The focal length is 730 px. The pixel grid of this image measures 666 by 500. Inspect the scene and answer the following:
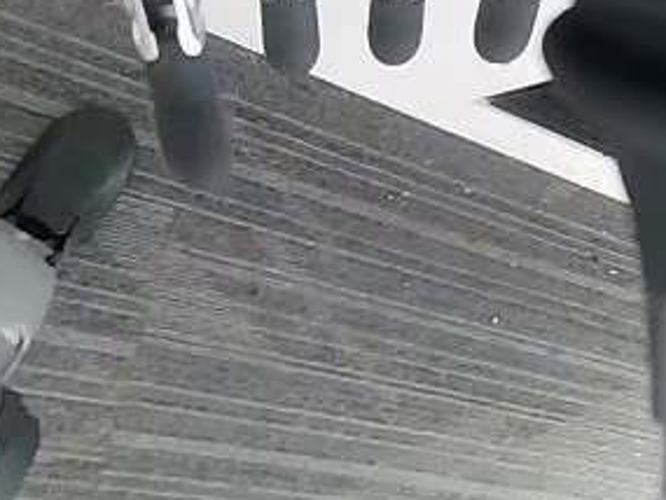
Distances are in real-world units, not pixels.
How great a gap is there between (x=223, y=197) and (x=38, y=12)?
197 mm

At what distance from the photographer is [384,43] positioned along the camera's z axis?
0.18 metres

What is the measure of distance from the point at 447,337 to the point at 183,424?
0.26 metres

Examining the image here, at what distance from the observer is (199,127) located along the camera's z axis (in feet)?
0.50

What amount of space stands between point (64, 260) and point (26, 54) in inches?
6.21

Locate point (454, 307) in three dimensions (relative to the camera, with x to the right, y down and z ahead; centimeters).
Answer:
(12.0, 5.6, 71.7)

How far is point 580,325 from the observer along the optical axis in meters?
0.78

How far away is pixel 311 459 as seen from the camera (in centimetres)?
66.9

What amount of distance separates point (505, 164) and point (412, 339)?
0.671 ft

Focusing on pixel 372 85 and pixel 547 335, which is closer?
pixel 372 85

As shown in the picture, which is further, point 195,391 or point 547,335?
point 547,335

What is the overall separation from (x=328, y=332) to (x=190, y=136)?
525mm

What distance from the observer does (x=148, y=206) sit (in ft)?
1.98

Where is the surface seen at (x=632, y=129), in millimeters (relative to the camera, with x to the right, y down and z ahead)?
(25, -10, 59)

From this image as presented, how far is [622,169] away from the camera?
6.5cm

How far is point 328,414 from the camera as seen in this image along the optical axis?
2.207 feet

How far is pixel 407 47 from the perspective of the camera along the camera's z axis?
181 millimetres

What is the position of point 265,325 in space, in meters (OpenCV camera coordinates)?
(-0.060, 0.066, 0.644)

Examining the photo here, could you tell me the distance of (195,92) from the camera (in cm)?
14.7
